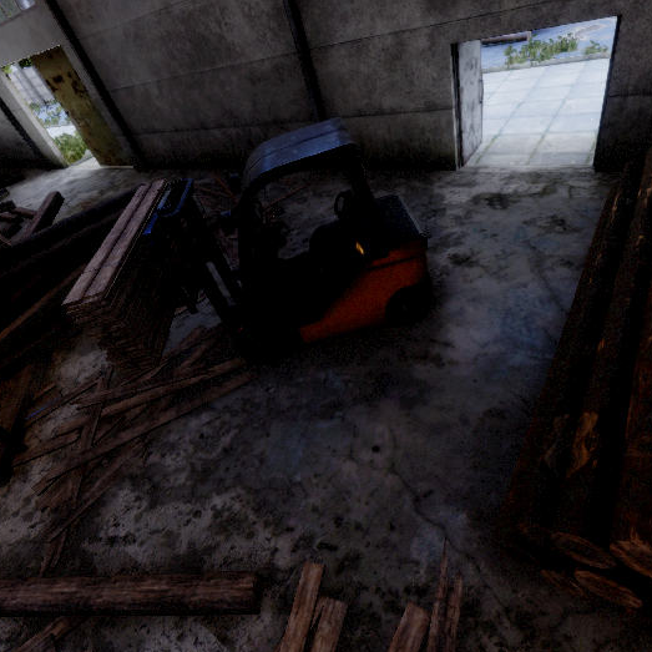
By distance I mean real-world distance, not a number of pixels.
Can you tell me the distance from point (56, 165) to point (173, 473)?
19152 mm

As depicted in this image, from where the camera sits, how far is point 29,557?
14.0 ft

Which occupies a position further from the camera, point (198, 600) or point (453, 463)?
point (453, 463)

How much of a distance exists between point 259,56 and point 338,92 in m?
2.03

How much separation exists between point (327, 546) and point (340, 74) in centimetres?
820

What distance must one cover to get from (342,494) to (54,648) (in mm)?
2692

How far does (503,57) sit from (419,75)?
8.84 meters

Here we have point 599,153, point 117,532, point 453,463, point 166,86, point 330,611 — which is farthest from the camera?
point 166,86

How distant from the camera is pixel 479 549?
3149 mm

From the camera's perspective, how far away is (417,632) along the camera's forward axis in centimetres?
287

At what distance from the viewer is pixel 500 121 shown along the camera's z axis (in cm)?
936

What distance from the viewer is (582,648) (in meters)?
2.58

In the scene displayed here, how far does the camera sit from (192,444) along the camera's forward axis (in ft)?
15.5

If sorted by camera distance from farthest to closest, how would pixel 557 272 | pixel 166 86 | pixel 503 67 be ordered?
pixel 503 67 → pixel 166 86 → pixel 557 272

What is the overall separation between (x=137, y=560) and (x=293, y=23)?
8.77 metres

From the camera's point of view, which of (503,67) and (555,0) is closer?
(555,0)

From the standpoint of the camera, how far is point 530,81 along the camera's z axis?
426 inches

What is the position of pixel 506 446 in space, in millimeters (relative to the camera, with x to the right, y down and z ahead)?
(1685, 1120, 3661)

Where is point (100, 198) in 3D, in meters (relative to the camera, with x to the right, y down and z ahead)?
(-7.23, -4.11, 13.07)

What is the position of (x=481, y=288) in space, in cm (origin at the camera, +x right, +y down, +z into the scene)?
(210, -50, 526)

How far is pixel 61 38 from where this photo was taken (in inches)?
468

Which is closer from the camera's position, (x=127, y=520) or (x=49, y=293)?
(x=127, y=520)

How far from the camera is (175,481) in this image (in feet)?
14.5
